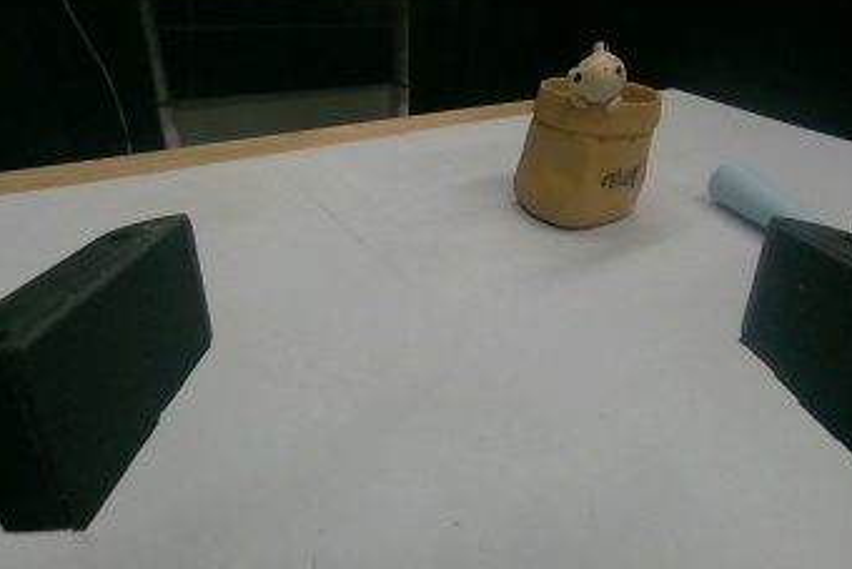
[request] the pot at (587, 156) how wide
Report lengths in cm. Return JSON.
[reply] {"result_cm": 7.3}
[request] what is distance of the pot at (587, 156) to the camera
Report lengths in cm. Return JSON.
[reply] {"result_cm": 31.4}
